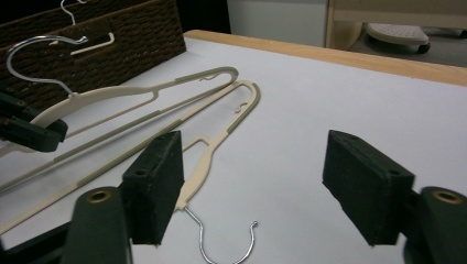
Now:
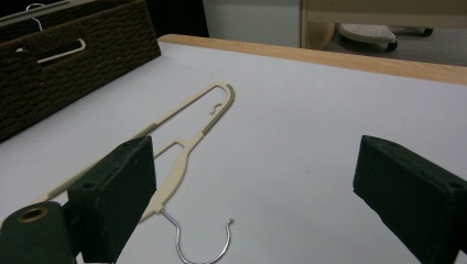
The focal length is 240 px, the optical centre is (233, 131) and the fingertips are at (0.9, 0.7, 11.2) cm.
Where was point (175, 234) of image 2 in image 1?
[199, 233]
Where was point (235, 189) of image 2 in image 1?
[259, 191]
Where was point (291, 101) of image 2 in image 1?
[318, 103]
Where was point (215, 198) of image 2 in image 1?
[239, 198]
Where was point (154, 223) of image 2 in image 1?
[178, 220]
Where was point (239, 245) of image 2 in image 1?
[262, 248]
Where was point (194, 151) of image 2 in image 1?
[218, 149]
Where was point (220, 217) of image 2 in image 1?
[243, 217]
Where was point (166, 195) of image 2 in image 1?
[190, 192]
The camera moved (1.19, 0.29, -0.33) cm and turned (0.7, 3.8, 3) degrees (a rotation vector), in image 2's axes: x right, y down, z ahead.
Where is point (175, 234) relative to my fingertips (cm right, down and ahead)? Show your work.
In image 1: (199, 233)
Lens distortion: small
Without the rotation = (199, 233) rotated by (-0.7, -3.8, -3) degrees = (188, 240)
Disparity in x = 188 - 175 = 13 px
Pixels from centre = 188 - 233 = -45 px
Depth = (focal length * move right - pixels from centre * move ahead) / disparity = (240 * 1.19 - (-45) * (-0.33)) / 13 = (285.6 - 14.85) / 13 = 270.75 / 13 = 20.8 cm
Right of the camera = (x - centre x) * depth / focal length = (175 - 233) * 20.8 / 240 = -5.0 cm
Down from the camera = (y - centre y) * depth / focal length = (234 - 131) * 20.8 / 240 = 8.9 cm
Offset = (right, down, depth) - fingertips = (-5.0, 8.9, 20.8) - (0.9, 0.7, 11.2) = (-5.9, 8.2, 9.6) cm
Between the fingers? no
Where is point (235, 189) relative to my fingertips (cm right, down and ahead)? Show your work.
In image 1: (259, 191)
Lens distortion: small, but the shift is too small to rely on once the turn is undone
Depth: about 23.7 cm
Right of the camera = (x - centre x) * depth / focal length = (235 - 233) * 23.7 / 240 = 0.2 cm
Down from the camera = (y - centre y) * depth / focal length = (189 - 131) * 23.7 / 240 = 5.7 cm
Offset = (right, down, depth) - fingertips = (0.2, 5.7, 23.7) - (0.9, 0.7, 11.2) = (-0.7, 5.0, 12.5) cm
Between the fingers? no
